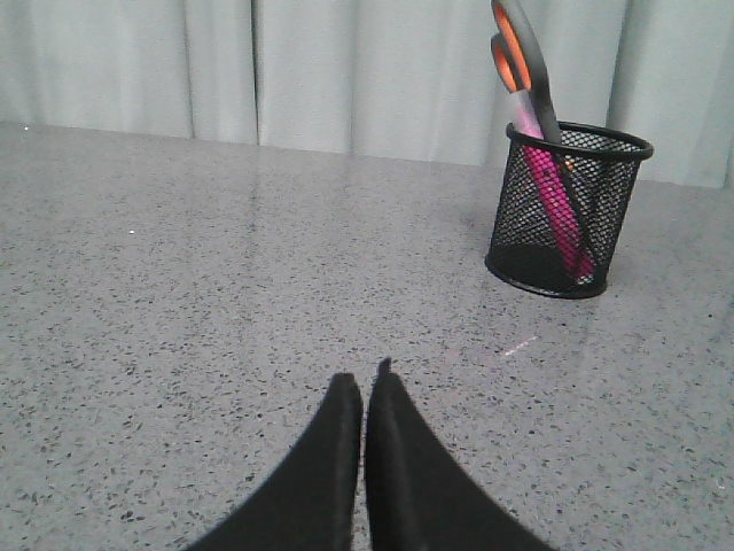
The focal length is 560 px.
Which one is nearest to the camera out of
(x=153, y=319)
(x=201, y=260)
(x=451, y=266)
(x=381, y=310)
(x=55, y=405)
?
(x=55, y=405)

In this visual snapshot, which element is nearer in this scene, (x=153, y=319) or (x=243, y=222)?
(x=153, y=319)

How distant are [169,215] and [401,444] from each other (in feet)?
1.24

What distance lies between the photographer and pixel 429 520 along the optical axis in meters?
0.07

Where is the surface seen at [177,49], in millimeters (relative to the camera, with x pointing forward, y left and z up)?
(600, 201, 213)

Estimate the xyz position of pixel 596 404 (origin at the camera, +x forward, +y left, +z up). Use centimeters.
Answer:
(26.4, -10.6, -7.0)

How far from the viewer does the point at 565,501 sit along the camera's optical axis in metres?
0.21

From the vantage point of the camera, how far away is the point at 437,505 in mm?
70

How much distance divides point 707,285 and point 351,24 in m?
0.42

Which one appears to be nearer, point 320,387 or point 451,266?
point 320,387

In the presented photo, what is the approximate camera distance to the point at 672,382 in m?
0.29

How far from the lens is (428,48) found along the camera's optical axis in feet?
2.02

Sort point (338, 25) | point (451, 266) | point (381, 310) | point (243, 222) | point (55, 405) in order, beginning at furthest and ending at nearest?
point (338, 25)
point (243, 222)
point (451, 266)
point (381, 310)
point (55, 405)

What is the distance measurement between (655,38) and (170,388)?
613 mm

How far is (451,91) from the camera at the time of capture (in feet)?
2.02

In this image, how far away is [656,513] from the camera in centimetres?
20.8

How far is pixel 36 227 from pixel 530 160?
32.4cm

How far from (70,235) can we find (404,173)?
12.86 inches

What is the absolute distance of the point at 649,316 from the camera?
35.0cm

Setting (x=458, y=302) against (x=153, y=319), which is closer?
(x=153, y=319)

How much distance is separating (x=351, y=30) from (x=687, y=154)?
0.41m

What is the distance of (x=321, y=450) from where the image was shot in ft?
0.27

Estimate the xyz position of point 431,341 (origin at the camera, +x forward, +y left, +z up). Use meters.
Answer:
(0.299, -0.034, -0.047)
